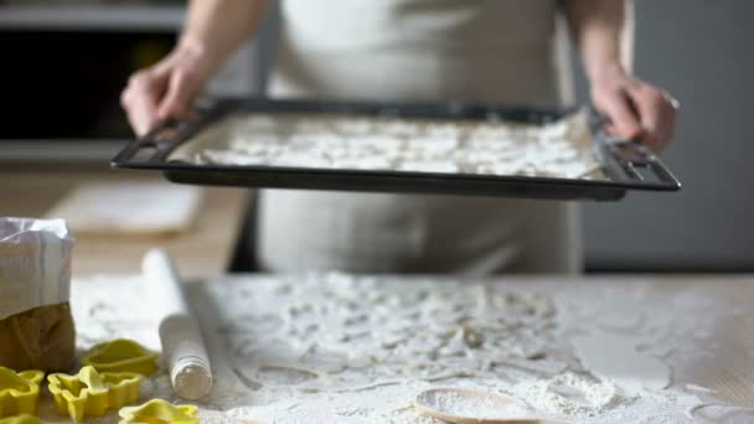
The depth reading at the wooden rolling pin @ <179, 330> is 1.4 metres.
